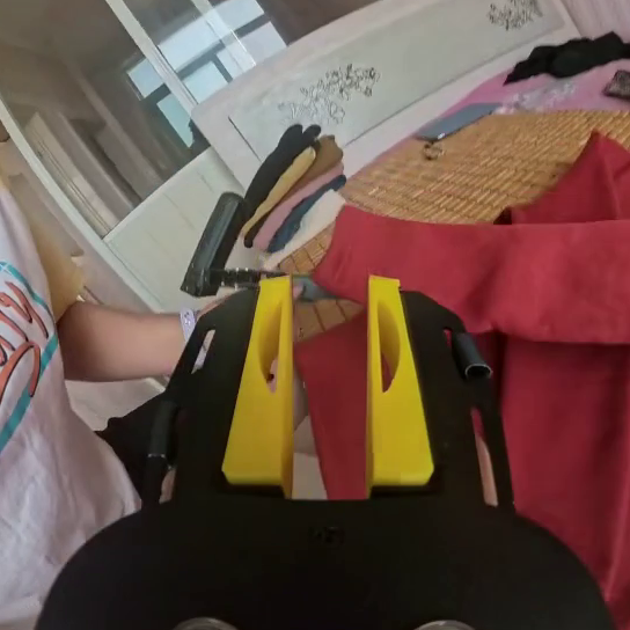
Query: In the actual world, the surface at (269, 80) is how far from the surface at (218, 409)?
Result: About 118.3cm, straight-line.
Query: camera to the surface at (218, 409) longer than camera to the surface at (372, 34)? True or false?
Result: False
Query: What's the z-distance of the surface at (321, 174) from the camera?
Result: The depth is 73.8cm.
